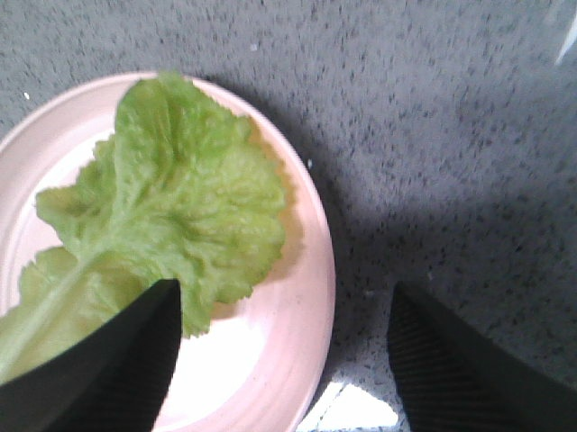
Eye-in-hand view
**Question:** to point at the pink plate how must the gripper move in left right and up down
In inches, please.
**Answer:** left: 0.7, down: 2.7

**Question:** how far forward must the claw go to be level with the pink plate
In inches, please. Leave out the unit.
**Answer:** 2.1

